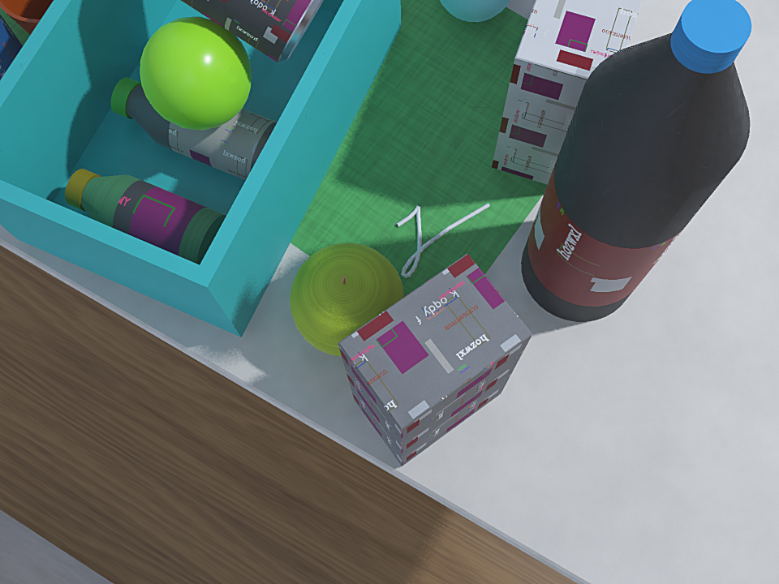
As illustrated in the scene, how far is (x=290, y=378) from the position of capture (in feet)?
2.106

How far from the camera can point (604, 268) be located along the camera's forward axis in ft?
1.775

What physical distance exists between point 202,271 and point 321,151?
0.538ft

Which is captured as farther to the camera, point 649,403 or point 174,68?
point 649,403

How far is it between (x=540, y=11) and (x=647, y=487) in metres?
0.337

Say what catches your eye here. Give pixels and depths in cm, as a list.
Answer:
- box (433,358): 47.3 cm

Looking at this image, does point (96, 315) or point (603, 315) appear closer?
point (603, 315)

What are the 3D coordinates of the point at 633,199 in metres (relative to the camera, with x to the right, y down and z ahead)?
(0.127, -0.048, 0.446)

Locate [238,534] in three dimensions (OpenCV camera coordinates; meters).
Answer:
(-0.250, 0.402, 1.425)

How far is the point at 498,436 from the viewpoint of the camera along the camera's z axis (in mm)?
626

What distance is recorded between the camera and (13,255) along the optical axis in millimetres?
1587

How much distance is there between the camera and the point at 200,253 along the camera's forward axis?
629 millimetres

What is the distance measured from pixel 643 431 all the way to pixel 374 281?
0.226 metres

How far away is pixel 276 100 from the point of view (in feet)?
2.337

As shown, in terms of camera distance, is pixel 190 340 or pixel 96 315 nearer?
pixel 190 340

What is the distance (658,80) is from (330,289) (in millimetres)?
266

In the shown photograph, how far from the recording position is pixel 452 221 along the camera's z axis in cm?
67.9

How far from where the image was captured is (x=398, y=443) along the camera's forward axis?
0.523 m
